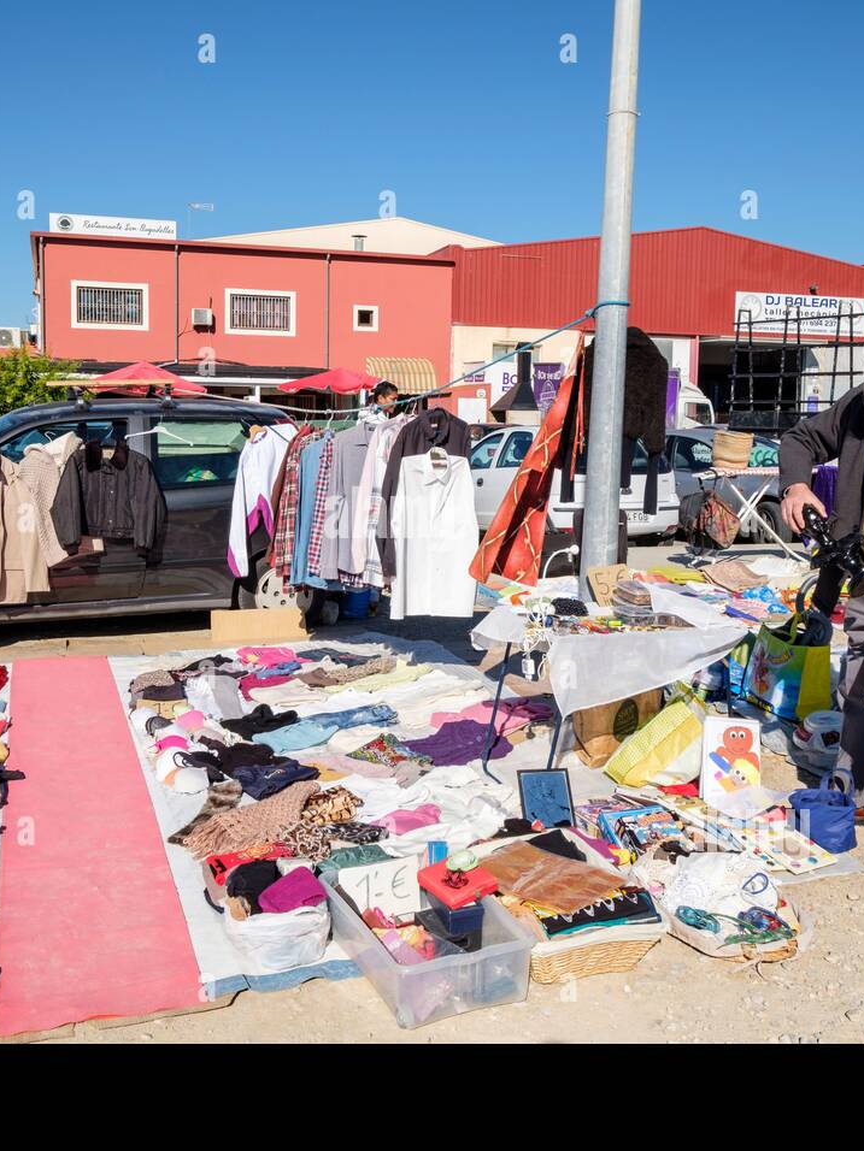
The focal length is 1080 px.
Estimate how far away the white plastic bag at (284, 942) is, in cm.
398.6
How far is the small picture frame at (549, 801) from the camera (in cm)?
523.0
